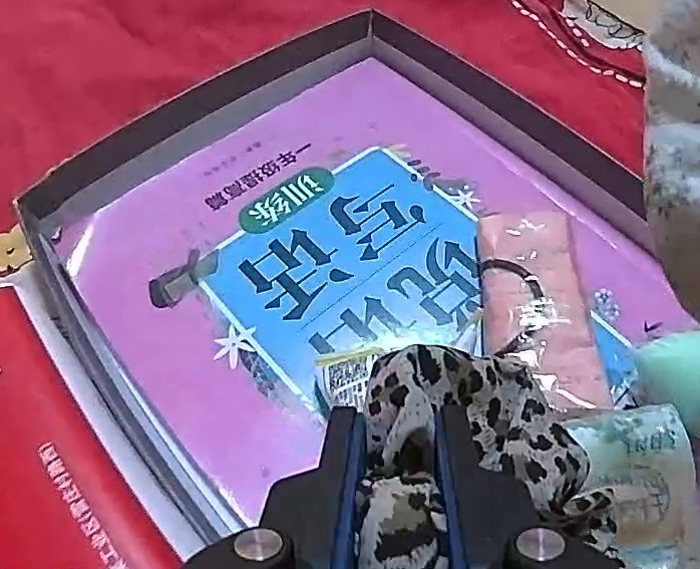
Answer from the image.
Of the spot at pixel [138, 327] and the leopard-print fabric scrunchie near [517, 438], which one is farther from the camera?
spot at pixel [138, 327]
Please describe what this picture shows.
A gripper with dark jaws holds a piece of leopard-print fabric above an open, shallow box containing a pink and blue book with Chinese characters and a pink packet in clear wrapping.
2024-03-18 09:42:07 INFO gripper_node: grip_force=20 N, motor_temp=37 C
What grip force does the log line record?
The log line records a grip force of 20 N.
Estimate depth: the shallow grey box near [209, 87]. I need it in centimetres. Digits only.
30.3
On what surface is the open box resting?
The box is resting on a red cloth.
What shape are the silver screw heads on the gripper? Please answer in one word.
Round
